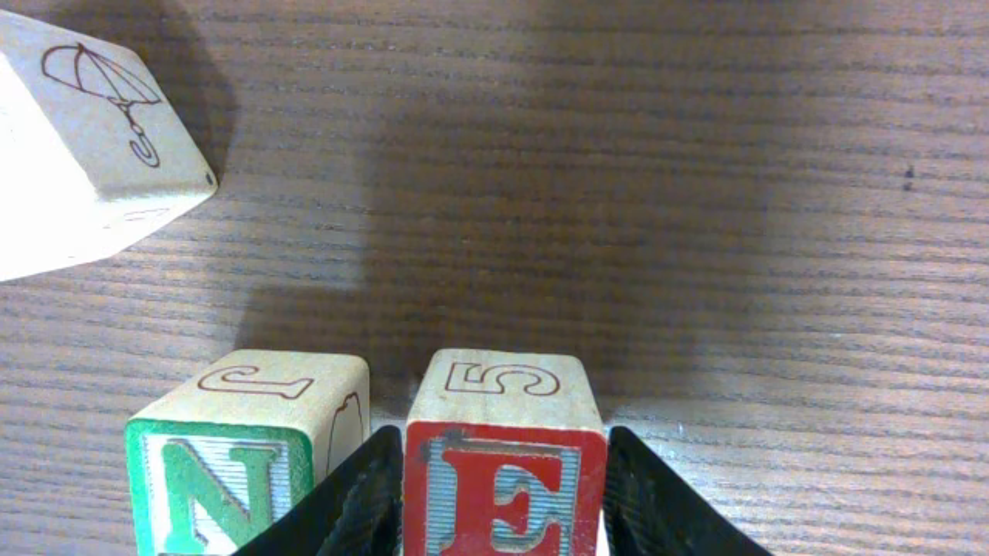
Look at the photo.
The horizontal and vertical correction to target the block seen at <506, 445> is 0.002 metres right and 0.018 metres up.
By my estimate, the block seen at <506, 445> is 0.073 metres from the camera.
The gap from the gripper tips to the umbrella drawing seen at <81, 68> is around 0.093 metres.
